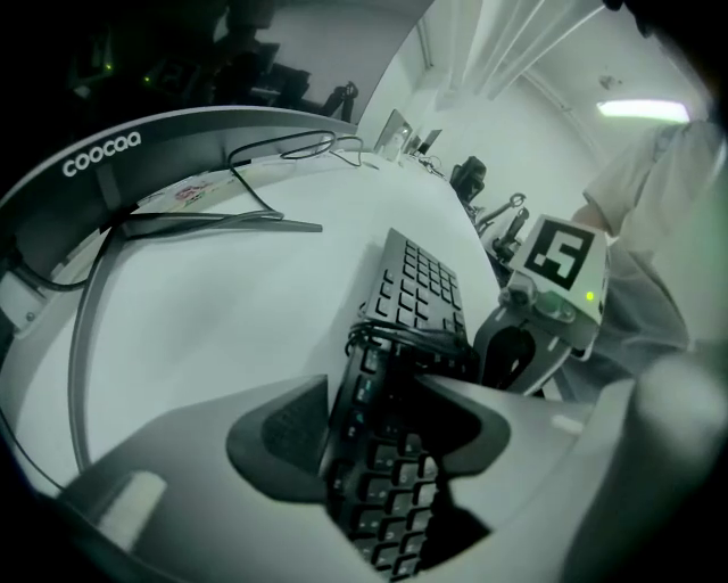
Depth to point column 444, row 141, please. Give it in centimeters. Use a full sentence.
The camera sees point column 444, row 141 at a depth of 176.9 cm.
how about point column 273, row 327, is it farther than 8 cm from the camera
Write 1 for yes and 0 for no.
1
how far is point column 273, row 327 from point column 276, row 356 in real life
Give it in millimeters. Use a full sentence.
The distance from point column 276, row 356 to point column 273, row 327 is 23 mm.
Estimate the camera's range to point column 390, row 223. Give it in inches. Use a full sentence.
Looking through the camera, point column 390, row 223 is about 11.9 in away.
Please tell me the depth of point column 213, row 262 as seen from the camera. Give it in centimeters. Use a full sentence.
In camera coordinates, point column 213, row 262 has a depth of 12.2 cm.
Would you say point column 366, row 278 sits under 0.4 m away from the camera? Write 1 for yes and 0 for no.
1
